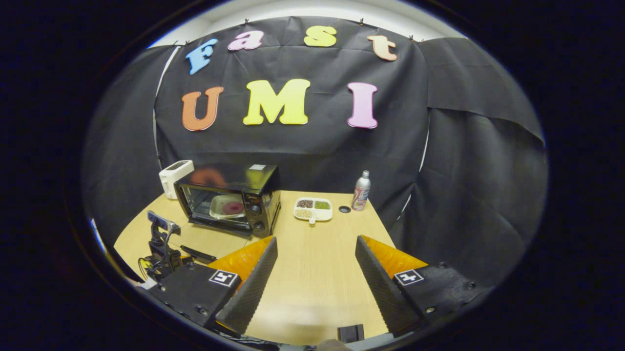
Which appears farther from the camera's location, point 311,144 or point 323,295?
point 311,144

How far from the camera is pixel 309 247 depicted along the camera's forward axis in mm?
440

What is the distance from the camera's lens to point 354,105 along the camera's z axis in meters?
0.690

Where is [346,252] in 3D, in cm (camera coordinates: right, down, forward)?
(10.1, 25.7, 42.0)

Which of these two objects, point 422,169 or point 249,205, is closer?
point 249,205

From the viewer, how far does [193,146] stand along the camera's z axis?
2.396ft

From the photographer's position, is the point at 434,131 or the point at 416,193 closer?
the point at 434,131

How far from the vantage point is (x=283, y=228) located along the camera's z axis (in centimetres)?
51.7

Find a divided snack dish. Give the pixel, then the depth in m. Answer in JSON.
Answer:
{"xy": [313, 208], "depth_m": 0.627}

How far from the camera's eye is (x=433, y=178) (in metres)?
0.658

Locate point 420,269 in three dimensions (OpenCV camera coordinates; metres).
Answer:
(0.068, 0.066, 0.064)

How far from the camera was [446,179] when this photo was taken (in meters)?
0.558

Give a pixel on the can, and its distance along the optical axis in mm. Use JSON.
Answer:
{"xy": [361, 191], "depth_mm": 609}

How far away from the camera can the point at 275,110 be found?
0.709 metres

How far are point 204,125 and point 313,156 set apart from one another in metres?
0.669

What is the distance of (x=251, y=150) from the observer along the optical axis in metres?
0.781

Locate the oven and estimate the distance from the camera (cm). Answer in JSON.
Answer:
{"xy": [229, 204], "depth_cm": 51.9}

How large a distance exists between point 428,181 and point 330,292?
0.799 meters

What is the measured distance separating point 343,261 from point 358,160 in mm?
591

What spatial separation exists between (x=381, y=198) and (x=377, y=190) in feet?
0.242
